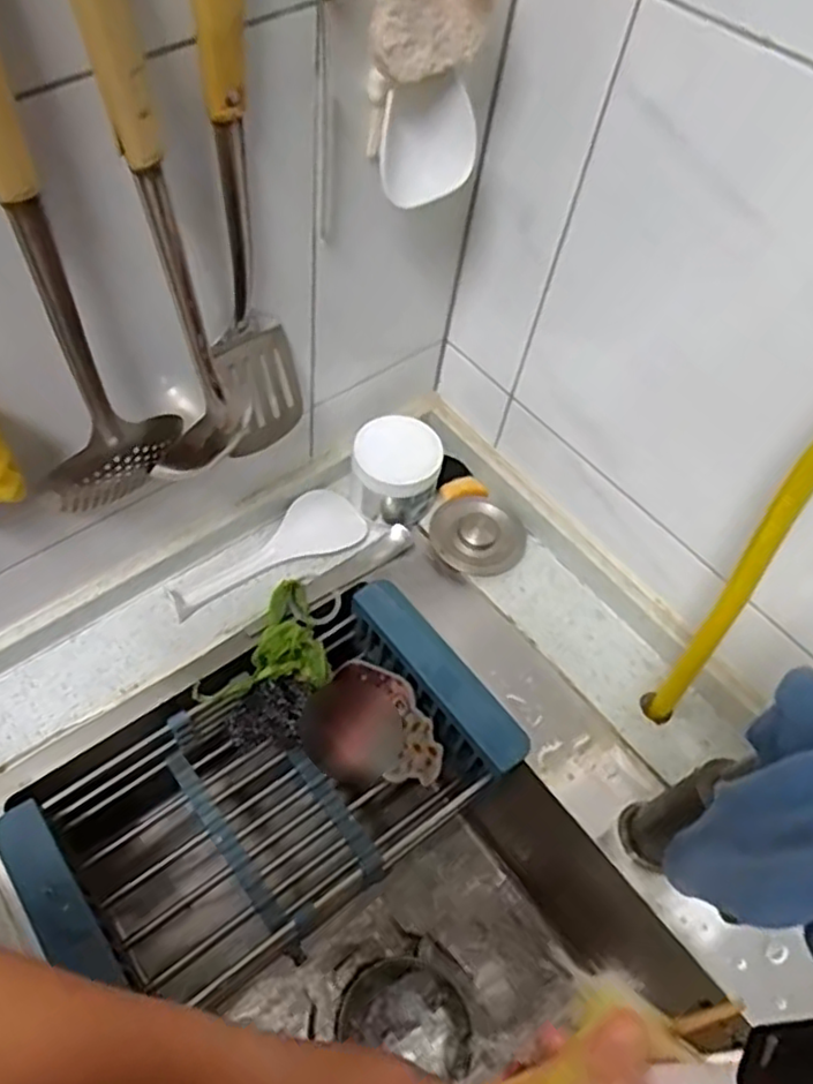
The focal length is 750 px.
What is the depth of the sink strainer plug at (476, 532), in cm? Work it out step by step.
Opposite edges: (427, 537), (526, 537)
Physical size parallel to the image plane ≈ 9.1 cm
Apparent size = 526 − 427 = 99 px
Distance from the camera = focal length × physical size / apparent size = 750 × 9.1 / 99 = 68.9 cm
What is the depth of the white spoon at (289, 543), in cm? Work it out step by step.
Opposite edges: (169, 595), (362, 515)
Physical size parallel to the image plane ≈ 18.8 cm
Apparent size = √((362 − 169)² + (595 − 515)²) = 209 px
Distance from the camera = focal length × physical size / apparent size = 750 × 18.8 / 209 = 67.5 cm
